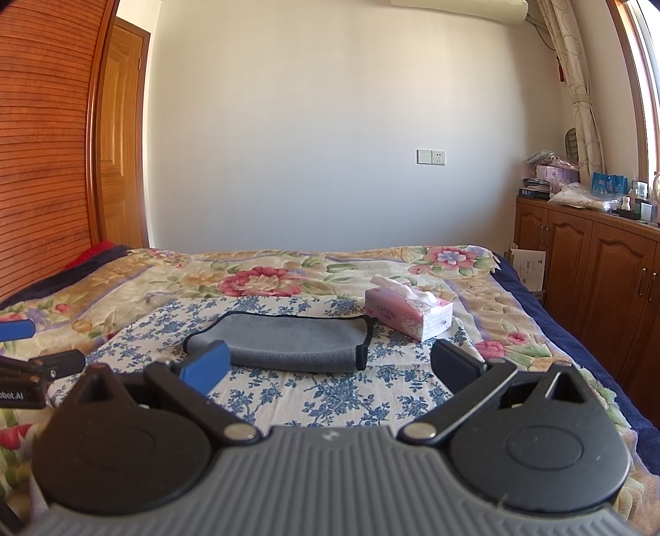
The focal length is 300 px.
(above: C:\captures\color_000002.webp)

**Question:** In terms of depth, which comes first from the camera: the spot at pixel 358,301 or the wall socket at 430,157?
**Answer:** the spot at pixel 358,301

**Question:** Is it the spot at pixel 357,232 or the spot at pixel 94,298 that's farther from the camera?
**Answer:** the spot at pixel 357,232

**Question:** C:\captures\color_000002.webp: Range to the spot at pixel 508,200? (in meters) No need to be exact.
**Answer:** 1.7 metres

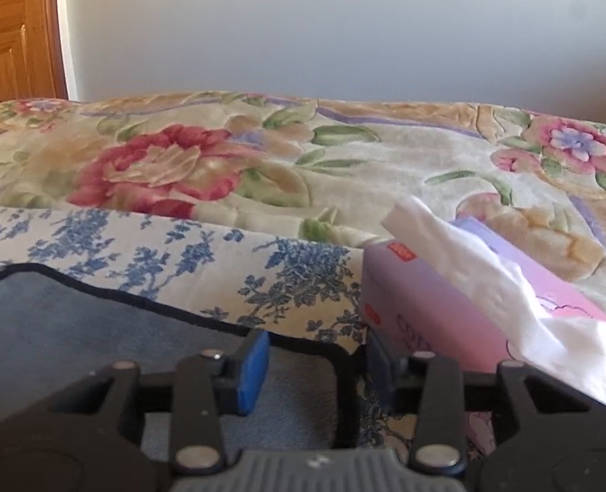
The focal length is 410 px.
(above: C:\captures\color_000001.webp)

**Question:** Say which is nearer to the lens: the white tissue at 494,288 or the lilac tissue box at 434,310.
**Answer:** the white tissue

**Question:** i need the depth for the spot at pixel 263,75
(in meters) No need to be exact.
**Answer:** 1.4 metres

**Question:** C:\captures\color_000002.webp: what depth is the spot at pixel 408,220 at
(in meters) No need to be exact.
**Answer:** 1.8 metres

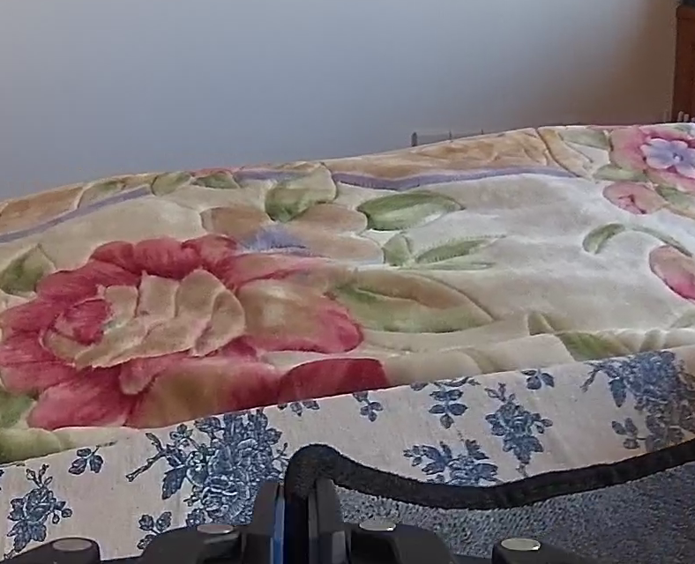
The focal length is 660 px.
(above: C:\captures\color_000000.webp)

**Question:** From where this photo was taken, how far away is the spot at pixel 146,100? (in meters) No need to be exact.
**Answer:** 1.3 metres

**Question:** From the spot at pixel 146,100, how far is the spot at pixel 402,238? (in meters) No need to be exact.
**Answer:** 1.0 metres

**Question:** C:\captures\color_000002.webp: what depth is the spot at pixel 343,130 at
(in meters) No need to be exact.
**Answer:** 1.7 metres

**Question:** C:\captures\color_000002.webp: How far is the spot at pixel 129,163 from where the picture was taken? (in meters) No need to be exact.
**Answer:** 1.7 metres

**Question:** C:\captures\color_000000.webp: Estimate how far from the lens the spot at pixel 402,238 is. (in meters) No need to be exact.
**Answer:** 0.6 metres

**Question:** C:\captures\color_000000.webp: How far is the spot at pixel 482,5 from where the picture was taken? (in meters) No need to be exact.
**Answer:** 1.4 metres

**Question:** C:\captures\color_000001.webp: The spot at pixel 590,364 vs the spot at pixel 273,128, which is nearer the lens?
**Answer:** the spot at pixel 590,364

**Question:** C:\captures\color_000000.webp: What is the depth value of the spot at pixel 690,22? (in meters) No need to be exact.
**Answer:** 1.5 metres

